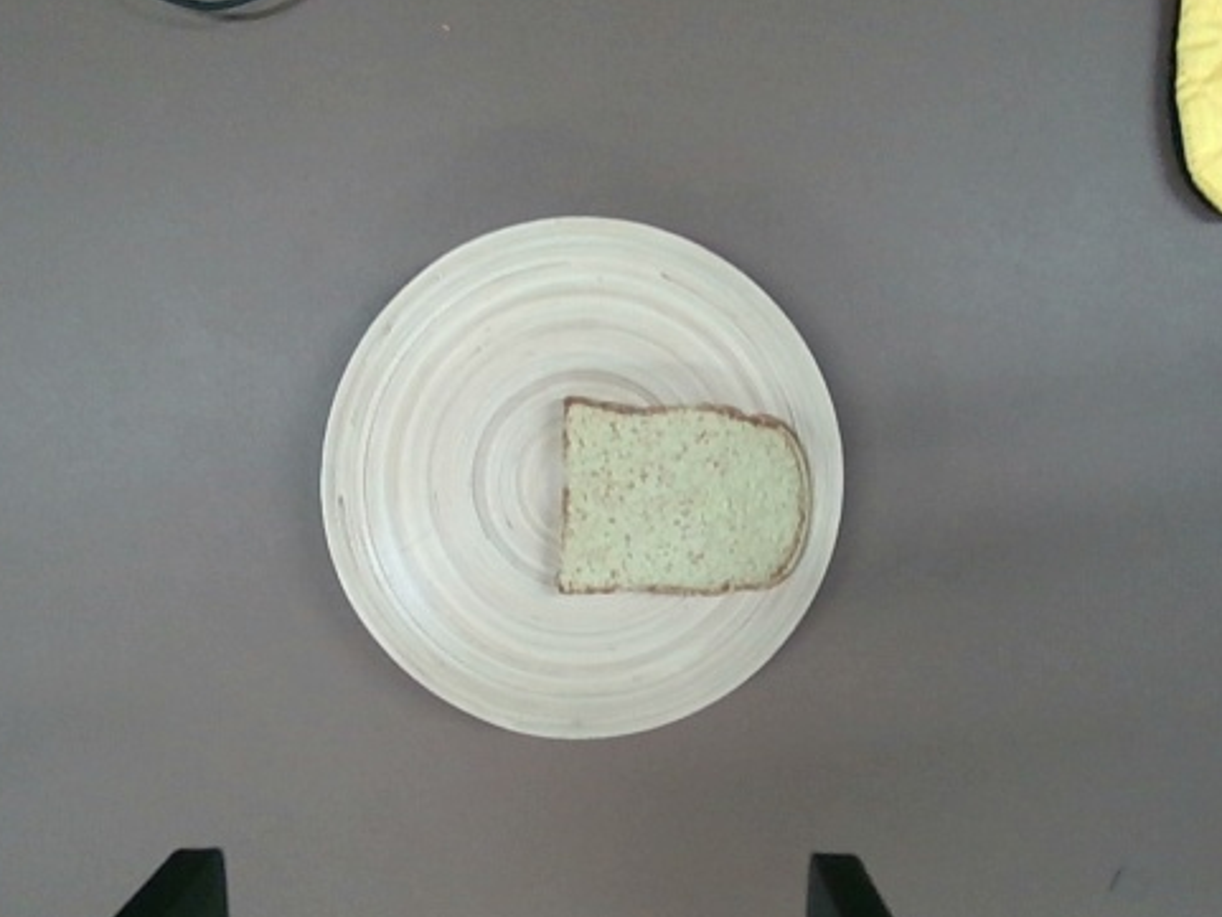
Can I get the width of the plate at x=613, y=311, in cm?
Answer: 30.4cm
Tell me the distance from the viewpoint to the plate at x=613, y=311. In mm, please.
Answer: 573mm
